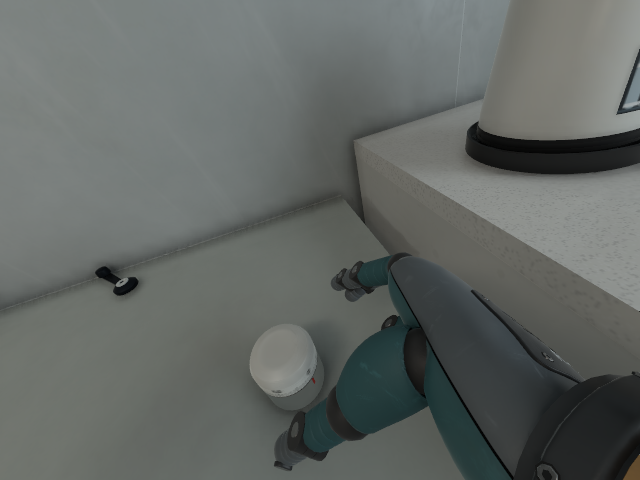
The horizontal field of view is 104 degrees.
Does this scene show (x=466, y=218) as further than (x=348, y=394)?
Yes

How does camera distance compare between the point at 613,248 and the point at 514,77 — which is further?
the point at 514,77

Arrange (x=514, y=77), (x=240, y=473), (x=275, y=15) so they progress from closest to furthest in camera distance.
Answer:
(x=240, y=473) < (x=514, y=77) < (x=275, y=15)

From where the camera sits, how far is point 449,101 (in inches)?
20.11

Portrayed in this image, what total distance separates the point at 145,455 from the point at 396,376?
0.971ft

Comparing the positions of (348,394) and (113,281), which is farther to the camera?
(113,281)

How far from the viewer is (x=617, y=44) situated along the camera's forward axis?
202 millimetres

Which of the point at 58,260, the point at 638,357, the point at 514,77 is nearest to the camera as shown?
the point at 638,357

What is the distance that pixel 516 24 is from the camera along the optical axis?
24.1 cm

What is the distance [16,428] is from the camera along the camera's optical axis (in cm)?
29.3

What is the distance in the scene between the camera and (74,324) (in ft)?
1.37

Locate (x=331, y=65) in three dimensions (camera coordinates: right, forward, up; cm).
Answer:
(2.0, 42.4, 29.7)

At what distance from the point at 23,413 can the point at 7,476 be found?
0.08m

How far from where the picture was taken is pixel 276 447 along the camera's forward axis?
5.30 inches

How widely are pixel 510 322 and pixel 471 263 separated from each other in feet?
0.71

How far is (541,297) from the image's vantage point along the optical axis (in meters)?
0.20

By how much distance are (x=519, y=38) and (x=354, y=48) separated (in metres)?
0.26

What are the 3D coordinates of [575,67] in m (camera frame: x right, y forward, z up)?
(0.225, 0.219, 0.152)

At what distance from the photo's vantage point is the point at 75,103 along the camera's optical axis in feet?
1.20

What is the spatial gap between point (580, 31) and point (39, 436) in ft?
2.19

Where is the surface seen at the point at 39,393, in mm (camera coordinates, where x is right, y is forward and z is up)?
(-366, 325, -200)

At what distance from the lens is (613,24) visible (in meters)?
0.20

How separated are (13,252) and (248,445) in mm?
568
